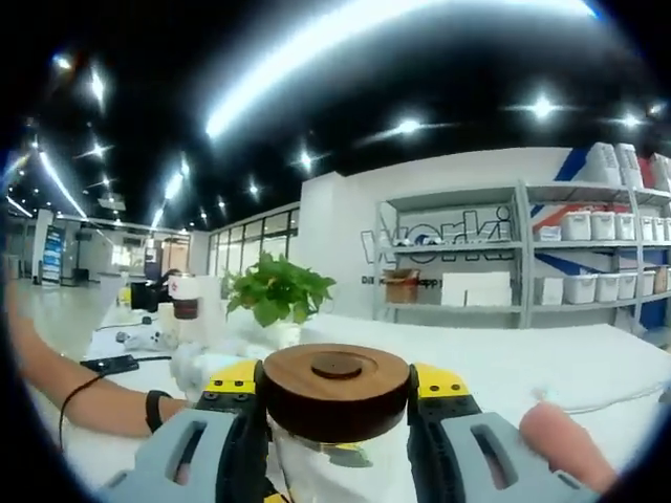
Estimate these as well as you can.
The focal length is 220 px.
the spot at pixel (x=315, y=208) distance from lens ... 3.38 metres
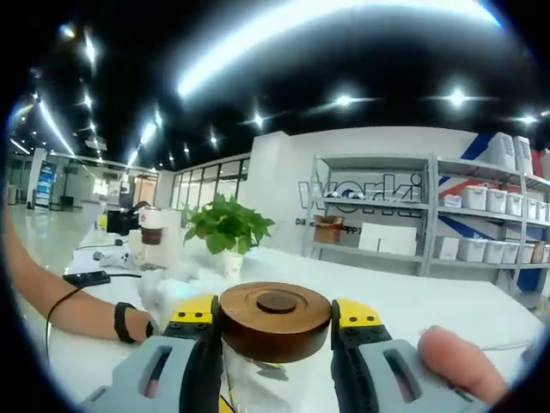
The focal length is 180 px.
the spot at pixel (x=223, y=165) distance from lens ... 4.96 metres
